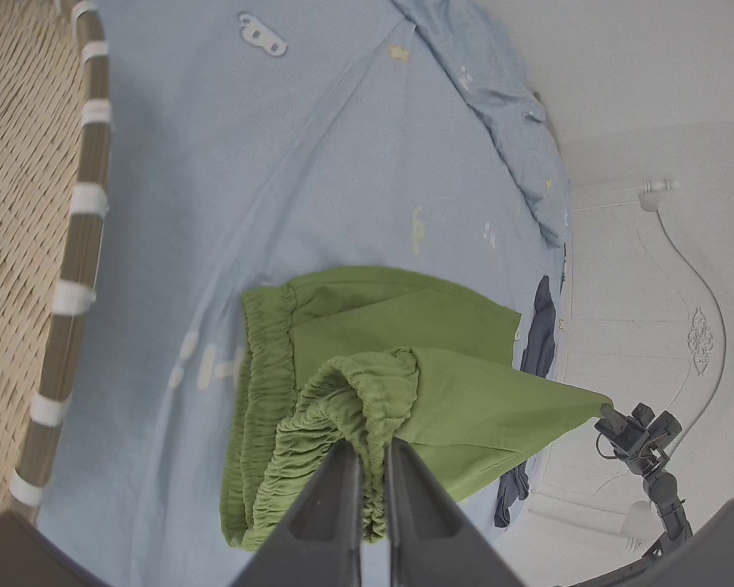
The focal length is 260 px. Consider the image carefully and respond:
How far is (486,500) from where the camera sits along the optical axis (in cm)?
43.9

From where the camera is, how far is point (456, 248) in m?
0.331

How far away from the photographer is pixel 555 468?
684 millimetres

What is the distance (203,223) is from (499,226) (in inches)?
18.42

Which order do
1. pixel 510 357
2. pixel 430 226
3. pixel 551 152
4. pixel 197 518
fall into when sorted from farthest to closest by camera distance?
pixel 551 152 → pixel 510 357 → pixel 430 226 → pixel 197 518

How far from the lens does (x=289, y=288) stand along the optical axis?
17.0 cm

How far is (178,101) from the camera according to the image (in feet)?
0.398

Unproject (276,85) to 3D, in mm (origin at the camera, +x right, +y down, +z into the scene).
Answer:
(-70, -161, 167)

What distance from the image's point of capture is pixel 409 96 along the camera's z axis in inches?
10.97

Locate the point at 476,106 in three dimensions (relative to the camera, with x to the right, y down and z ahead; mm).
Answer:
(196, -340, 398)

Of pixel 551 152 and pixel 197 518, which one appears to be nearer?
pixel 197 518

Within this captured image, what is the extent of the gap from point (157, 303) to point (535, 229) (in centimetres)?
80.2

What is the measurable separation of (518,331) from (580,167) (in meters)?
1.316

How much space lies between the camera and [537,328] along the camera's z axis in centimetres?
59.0

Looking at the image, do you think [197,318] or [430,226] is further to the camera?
[430,226]

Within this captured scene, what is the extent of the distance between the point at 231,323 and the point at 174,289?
0.039m

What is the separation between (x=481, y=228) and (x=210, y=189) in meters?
0.371

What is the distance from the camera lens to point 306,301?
17.6 cm

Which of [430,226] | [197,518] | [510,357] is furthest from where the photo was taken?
[510,357]

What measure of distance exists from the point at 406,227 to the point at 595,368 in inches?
38.18

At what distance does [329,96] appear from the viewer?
19.9cm

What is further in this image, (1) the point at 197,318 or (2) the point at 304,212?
(2) the point at 304,212

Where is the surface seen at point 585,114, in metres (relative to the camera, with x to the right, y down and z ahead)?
(1.209, -1.014, 1.021)
